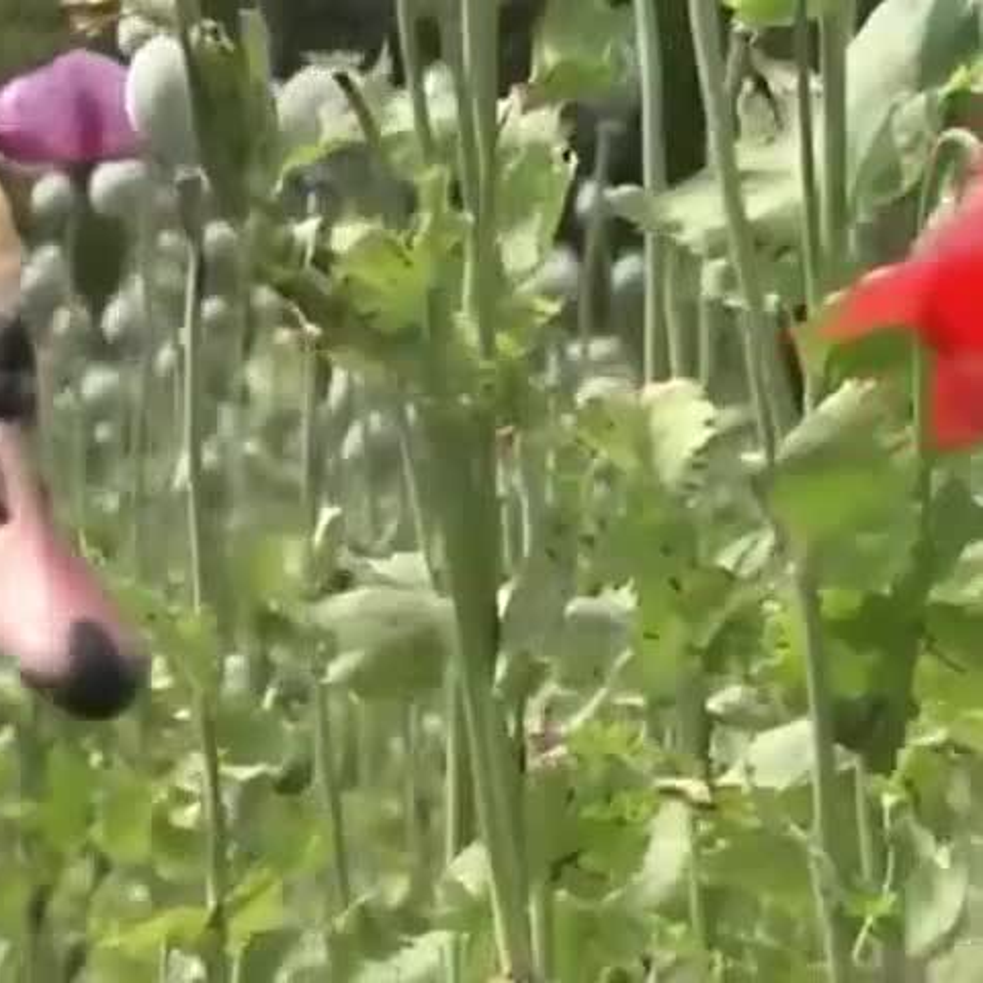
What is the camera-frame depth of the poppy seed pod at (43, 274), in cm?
435.0
